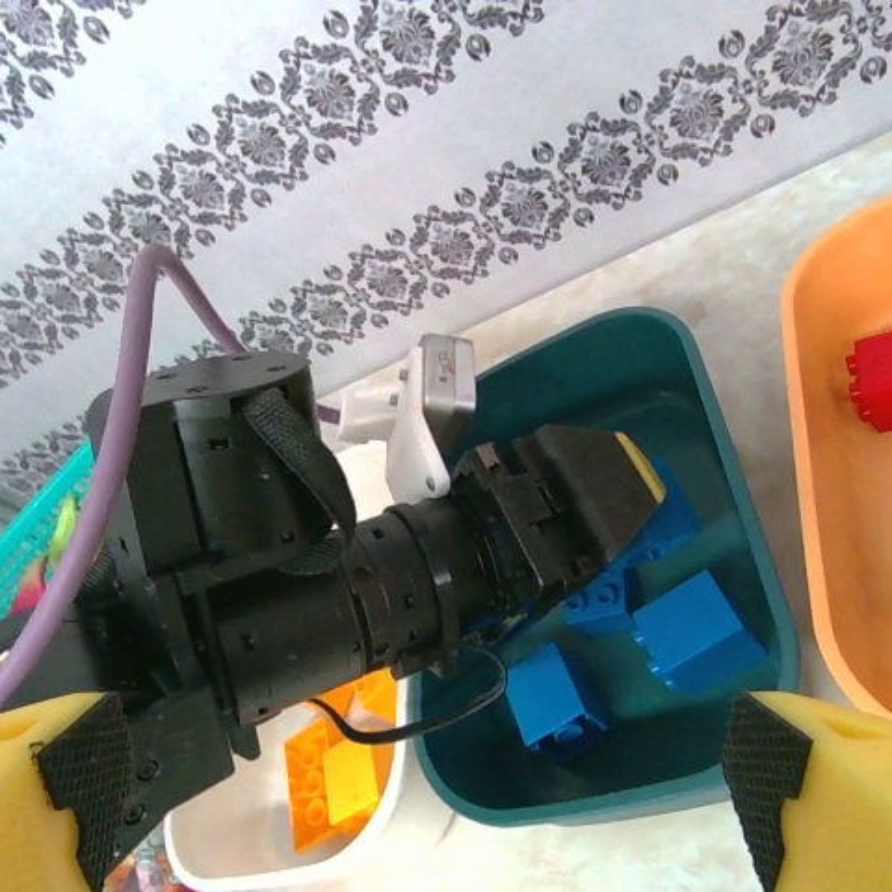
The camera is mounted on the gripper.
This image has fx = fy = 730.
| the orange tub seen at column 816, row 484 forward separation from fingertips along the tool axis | 173 mm. |
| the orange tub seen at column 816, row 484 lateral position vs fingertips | Right: 148 mm. |
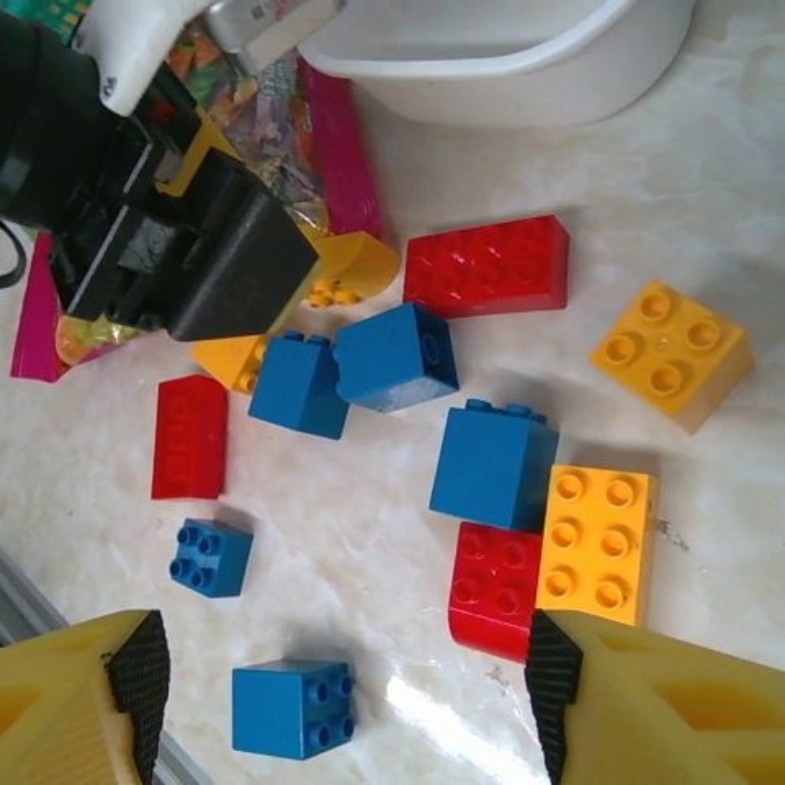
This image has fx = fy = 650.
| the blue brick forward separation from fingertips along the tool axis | 104 mm. |
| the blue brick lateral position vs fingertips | Left: 20 mm. |
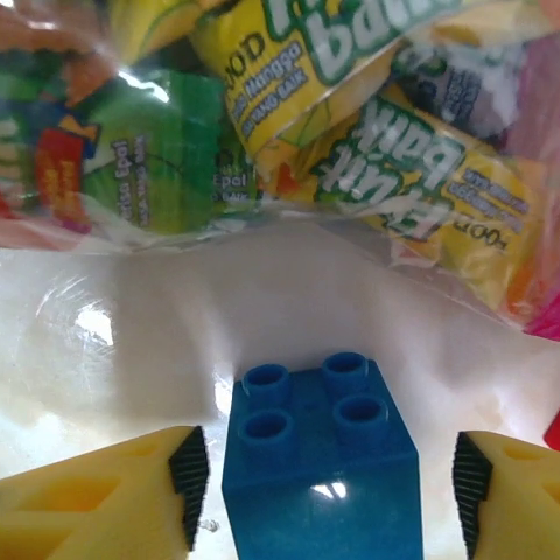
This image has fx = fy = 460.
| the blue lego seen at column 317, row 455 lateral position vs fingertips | Left: 2 mm. |
